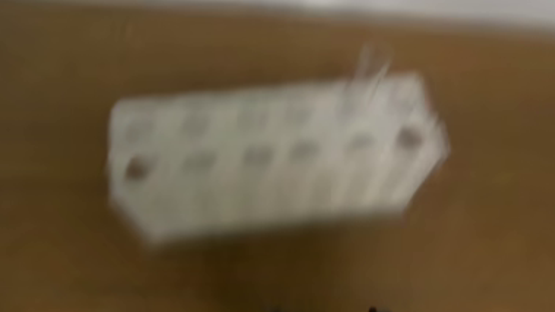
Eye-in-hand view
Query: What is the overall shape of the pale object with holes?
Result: It is a long, roughly rectangular shape with angled corners.
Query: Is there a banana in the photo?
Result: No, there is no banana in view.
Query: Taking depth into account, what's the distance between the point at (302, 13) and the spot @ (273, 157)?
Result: Approximately 20.3 centimeters.
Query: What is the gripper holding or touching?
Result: No gripper can be clearly seen in the photo, so nothing can be seen being held.
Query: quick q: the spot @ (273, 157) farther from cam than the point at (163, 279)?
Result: No.
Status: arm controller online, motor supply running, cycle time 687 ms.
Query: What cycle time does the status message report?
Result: The reported cycle time is 687 ms.
